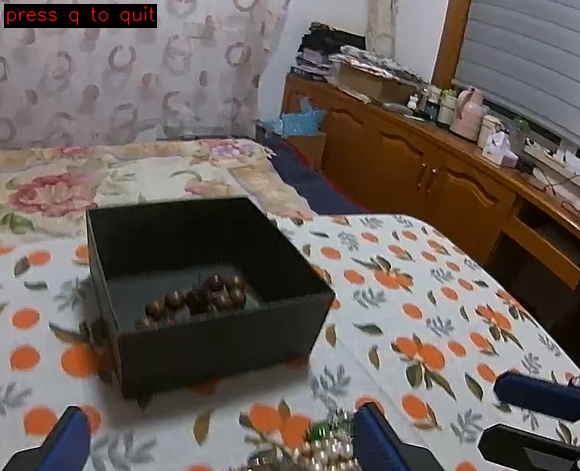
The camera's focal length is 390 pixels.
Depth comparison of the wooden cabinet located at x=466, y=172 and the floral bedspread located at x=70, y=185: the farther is the wooden cabinet.
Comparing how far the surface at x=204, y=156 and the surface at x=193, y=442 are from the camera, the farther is the surface at x=204, y=156.
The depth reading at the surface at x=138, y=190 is 1043 mm.
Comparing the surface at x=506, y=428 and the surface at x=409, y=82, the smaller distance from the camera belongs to the surface at x=506, y=428.
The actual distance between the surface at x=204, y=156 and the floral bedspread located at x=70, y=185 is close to 490 mm.
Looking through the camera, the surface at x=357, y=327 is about 300 mm away.
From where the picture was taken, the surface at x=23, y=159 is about 1071 mm away.
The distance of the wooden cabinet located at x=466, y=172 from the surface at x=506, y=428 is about 1448 mm.
